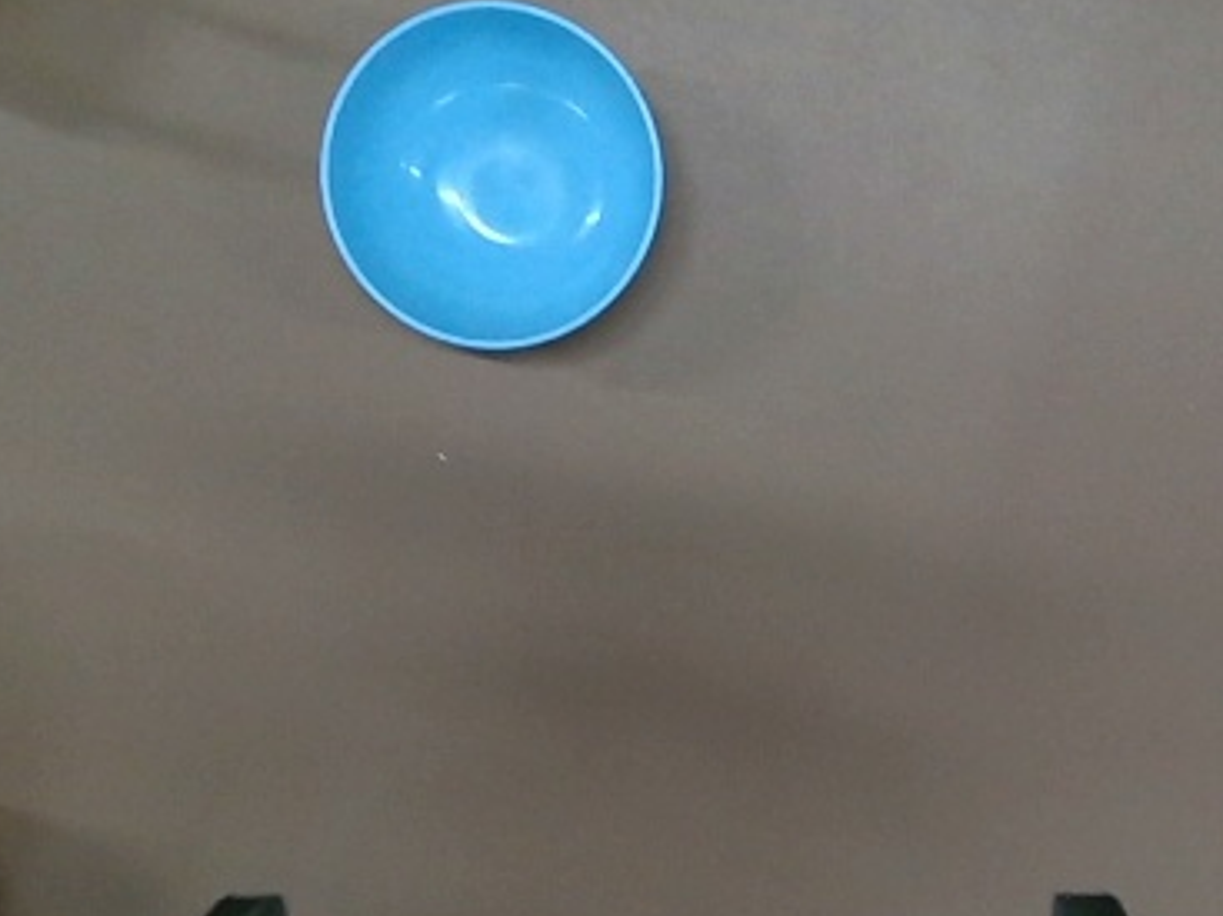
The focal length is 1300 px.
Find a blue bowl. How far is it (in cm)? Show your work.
Pixel: (491, 144)
Opposite edges: (493, 1), (493, 348)
Span in pixels = 348 − 1 = 347 px
True span ≈ 13.6 cm
Distance = focal length × true span / span in pixels = 1300 × 13.6 / 347 = 51.0 cm
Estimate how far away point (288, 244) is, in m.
0.559
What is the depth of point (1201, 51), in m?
0.543
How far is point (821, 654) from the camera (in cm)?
58.0
